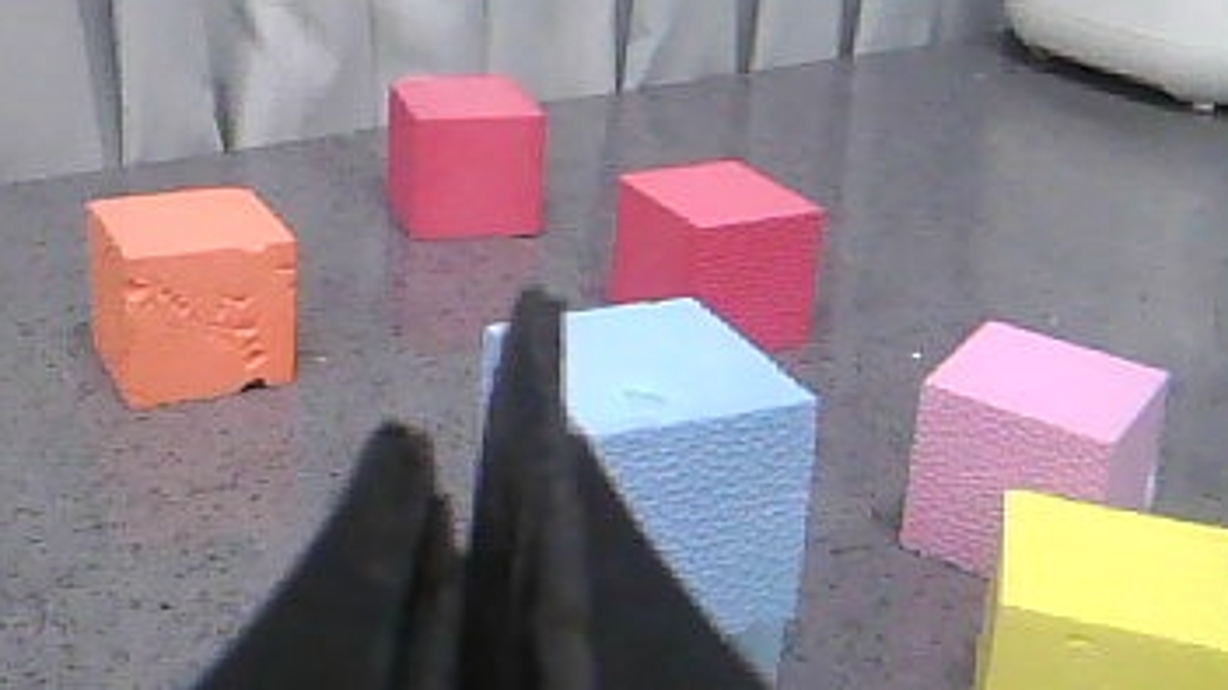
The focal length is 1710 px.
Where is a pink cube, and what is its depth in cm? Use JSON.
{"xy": [1033, 415], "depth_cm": 52.4}
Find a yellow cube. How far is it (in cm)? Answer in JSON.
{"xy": [1117, 625], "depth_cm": 41.8}
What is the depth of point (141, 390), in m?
0.618
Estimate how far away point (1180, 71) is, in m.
1.029
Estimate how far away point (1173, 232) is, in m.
0.846
